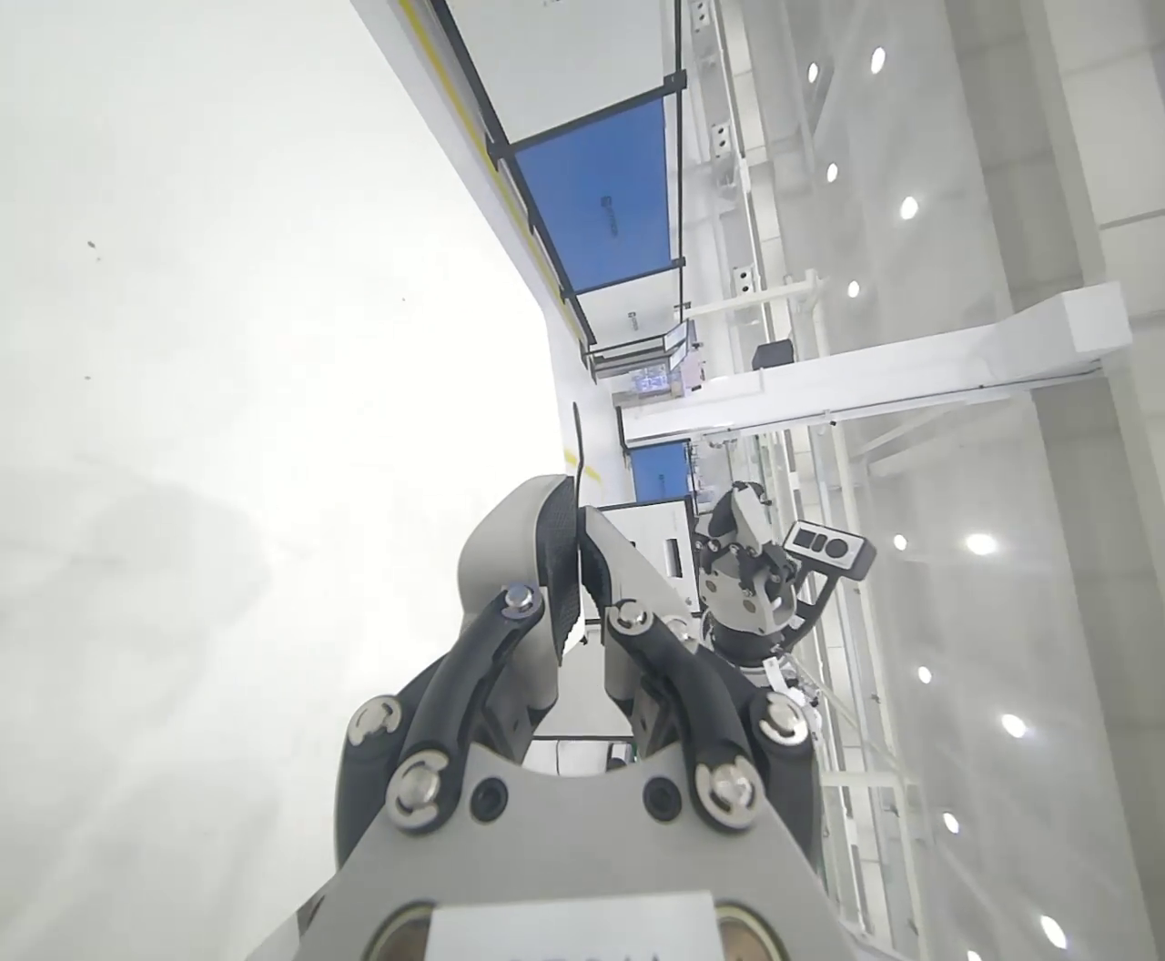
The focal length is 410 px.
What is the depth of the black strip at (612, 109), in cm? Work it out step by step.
True size ~ 90.0 cm
Opposite edges: (515, 153), (685, 77)
Apparent size = sqrt((685 - 515)**2 + (153 - 77)**2) = 186 px
Depth = focal length * true size / apparent size = 410 * 90.0 / 186 = 198.4 cm
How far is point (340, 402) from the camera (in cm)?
25.0
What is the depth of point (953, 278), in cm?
332.6
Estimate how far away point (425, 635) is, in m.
0.30
